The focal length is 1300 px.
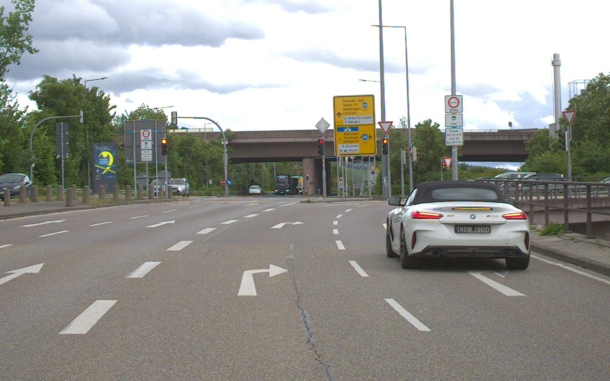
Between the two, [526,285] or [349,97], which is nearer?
[526,285]

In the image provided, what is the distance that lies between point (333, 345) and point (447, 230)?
7.08 meters

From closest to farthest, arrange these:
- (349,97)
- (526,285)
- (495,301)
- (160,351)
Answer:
1. (160,351)
2. (495,301)
3. (526,285)
4. (349,97)

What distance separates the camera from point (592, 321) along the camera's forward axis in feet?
42.6

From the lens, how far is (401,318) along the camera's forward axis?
13164 mm

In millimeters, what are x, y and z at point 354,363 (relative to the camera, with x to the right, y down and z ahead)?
(393, 1345, 10186)

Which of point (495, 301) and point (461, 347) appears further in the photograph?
point (495, 301)

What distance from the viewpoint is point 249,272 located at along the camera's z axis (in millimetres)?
18728

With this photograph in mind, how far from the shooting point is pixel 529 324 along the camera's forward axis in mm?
12735

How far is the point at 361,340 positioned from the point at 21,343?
295 cm

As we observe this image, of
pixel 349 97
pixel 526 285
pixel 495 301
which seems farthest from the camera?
pixel 349 97

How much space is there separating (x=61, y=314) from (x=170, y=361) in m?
3.41

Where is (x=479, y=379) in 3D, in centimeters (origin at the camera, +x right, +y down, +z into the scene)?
(127, 136, 942)

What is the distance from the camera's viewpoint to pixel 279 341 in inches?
448

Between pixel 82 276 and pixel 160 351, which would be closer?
pixel 160 351

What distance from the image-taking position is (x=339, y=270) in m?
19.0

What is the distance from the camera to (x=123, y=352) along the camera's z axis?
10562 millimetres

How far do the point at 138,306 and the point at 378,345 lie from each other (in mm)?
3784

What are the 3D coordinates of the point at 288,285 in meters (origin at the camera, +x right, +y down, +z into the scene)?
(-0.22, 1.22, 16.82)

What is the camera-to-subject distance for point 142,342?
11176 millimetres

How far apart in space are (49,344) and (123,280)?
6302 mm

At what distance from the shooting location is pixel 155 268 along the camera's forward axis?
19468 mm

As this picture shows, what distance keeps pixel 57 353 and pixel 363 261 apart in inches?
418
